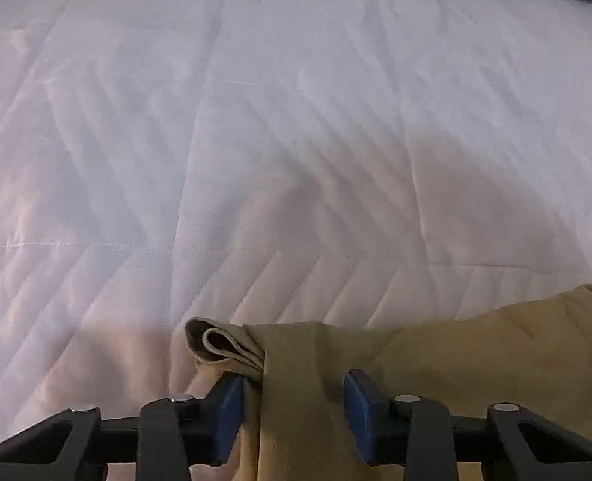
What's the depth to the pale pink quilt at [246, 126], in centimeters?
About 20.5 centimeters.
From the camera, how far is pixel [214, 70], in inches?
About 8.5 inches.
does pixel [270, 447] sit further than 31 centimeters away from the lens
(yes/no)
No.
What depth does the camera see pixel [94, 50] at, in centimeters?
About 21.0 centimeters.
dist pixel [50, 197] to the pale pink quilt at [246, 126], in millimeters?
About 94 millimeters.
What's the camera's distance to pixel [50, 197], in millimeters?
About 170 millimeters.
